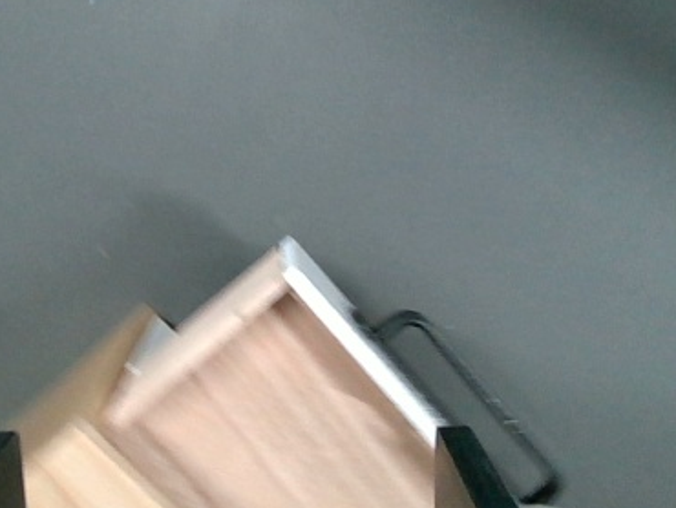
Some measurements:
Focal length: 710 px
Q1. Give me the depth of the drawer seen at 289,439. Give it in inches.
A1. 19.3

Q2. What depth does the camera see the spot at pixel 311,83 at? Give it in inches.
A2. 21.6

Q3. Camera distance of the spot at pixel 583,2? Give it in inches.
A3. 21.6

Q4. Checking: how far is the spot at pixel 446,317 from my camera right now? Give it in inches.
A4. 24.0

Q5. How far is the spot at pixel 116,329 from where the picture was taken? Give it in inches.
A5. 23.2

Q6. What distance separates the spot at pixel 543,311 from the camera? Give it in inches.
A6. 24.2

Q7. How far back from the lens is the spot at pixel 525,218? Give it in inches.
A7. 23.3

Q8. What depth does the camera see the spot at pixel 41,309 at? Give it in inches.
A8. 22.9

